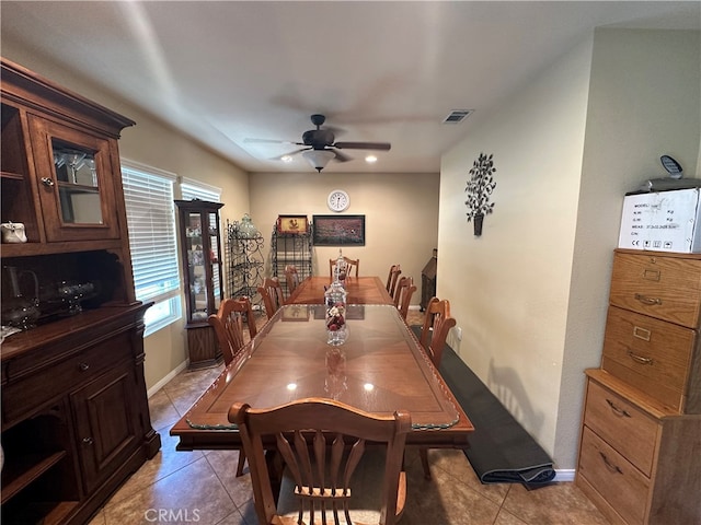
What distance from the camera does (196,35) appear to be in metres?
1.43

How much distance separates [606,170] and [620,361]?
99cm

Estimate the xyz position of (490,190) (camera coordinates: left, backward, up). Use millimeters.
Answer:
(-1202, -2486, 618)

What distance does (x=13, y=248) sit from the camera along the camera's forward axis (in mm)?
1208

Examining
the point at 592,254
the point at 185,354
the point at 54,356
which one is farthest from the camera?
the point at 185,354

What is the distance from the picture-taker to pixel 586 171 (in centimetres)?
150

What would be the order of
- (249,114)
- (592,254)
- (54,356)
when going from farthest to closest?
1. (249,114)
2. (592,254)
3. (54,356)

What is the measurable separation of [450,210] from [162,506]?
356 centimetres

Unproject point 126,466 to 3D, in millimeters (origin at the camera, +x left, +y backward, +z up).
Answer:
(1326, -1709, -1209)

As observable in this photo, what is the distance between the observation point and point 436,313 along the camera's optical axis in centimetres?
185

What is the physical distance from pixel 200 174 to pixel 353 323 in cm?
276

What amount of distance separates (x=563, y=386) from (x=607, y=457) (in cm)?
36

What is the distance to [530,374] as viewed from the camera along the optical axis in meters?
1.91

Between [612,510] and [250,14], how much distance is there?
2.96 m

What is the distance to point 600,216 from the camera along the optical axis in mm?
1521

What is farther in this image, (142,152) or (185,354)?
(185,354)

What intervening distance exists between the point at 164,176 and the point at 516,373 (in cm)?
343

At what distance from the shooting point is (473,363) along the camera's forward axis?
2809mm

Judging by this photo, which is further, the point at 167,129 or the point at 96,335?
the point at 167,129

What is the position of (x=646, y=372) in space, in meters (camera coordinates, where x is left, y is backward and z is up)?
(-1.39, -1.36, -0.52)

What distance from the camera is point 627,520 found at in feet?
4.56

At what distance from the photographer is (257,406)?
3.46 ft

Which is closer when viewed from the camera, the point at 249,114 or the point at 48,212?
the point at 48,212
